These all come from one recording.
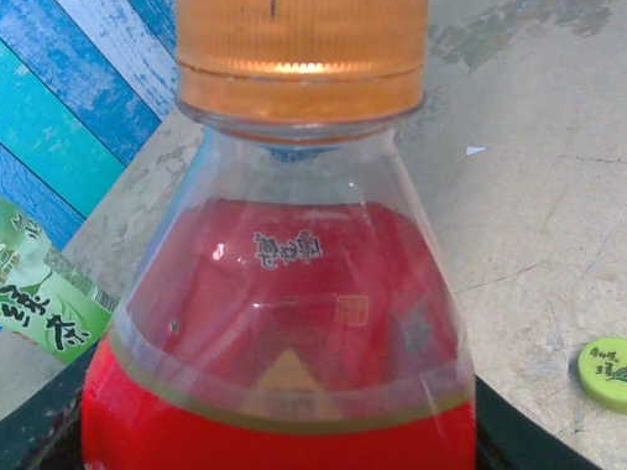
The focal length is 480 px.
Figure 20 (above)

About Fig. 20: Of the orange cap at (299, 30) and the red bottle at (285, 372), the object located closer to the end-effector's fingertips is the red bottle.
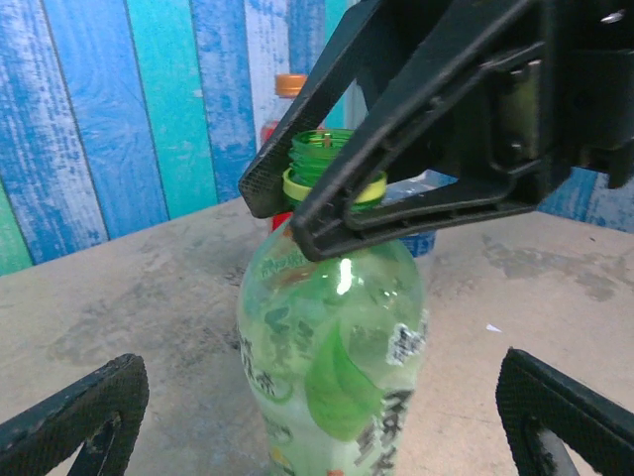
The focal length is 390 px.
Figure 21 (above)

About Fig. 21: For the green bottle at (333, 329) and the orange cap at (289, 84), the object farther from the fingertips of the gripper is the orange cap.
